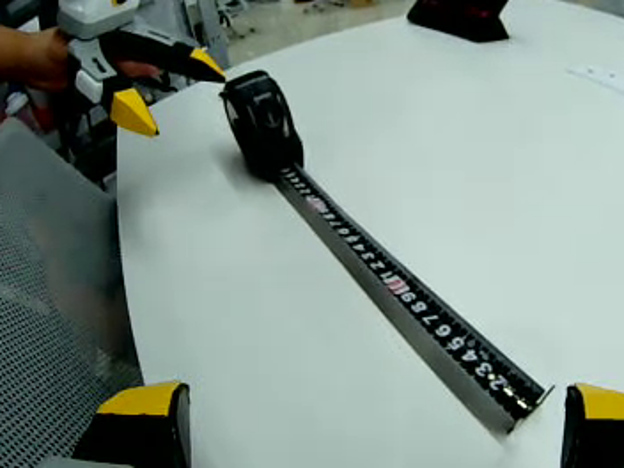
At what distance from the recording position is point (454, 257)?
22.3 cm

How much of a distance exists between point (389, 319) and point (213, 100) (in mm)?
450

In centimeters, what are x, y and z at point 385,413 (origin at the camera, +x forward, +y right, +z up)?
(16.8, 3.3, -8.9)

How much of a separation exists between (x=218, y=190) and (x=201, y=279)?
0.345 ft

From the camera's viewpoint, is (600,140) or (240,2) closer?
(600,140)

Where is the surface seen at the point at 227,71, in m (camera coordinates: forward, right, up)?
(0.644, -0.166, 0.295)

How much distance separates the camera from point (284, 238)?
27.2 cm

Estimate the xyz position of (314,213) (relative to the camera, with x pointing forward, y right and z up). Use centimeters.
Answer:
(26.8, 0.2, 1.4)

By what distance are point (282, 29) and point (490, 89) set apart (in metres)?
3.916

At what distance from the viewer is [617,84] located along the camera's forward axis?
1.086ft

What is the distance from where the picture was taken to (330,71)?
1.630 feet

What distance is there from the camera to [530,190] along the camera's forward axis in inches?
9.69

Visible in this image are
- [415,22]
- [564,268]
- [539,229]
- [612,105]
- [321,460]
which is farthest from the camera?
[415,22]

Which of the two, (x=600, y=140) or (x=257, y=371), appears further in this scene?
(x=600, y=140)

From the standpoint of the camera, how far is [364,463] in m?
0.153

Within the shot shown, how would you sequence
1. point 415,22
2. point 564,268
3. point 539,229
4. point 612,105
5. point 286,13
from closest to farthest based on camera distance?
point 564,268, point 539,229, point 612,105, point 415,22, point 286,13

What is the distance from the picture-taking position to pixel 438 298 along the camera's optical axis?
19.3cm

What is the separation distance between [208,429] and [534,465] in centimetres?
16.4

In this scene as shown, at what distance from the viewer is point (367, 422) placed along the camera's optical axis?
16.7 cm

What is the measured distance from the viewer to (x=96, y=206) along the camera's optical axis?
356mm

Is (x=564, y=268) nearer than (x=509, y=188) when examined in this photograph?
Yes

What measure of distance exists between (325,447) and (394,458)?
33 mm

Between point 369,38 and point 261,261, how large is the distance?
19.96 inches
